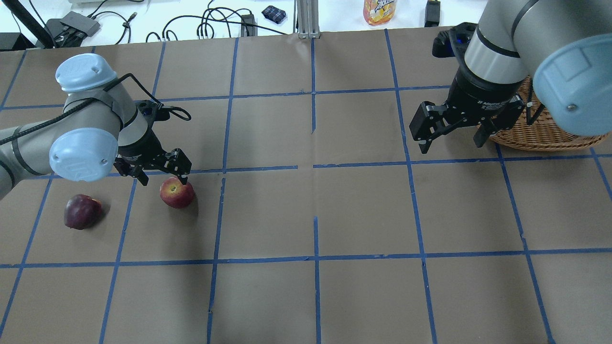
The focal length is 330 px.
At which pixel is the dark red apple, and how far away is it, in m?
(81, 211), 0.797 m
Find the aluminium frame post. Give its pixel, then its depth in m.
(307, 10), 0.975 m
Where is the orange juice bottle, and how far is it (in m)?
(375, 11), 1.148 m
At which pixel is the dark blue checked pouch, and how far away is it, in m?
(276, 15), 1.208 m
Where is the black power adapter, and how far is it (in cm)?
(431, 11), 115.8 cm
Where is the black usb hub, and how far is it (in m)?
(77, 22), 1.235 m
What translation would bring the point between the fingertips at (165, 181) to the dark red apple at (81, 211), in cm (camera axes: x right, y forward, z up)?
-21.6, 3.6, -7.4
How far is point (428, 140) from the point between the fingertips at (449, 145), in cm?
6.1
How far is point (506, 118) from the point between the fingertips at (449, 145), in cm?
9.1
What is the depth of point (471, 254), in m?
0.770
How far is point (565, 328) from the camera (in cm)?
70.3
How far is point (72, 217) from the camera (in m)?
0.795
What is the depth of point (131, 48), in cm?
110.3
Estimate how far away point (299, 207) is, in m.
0.839
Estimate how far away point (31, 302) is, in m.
0.777
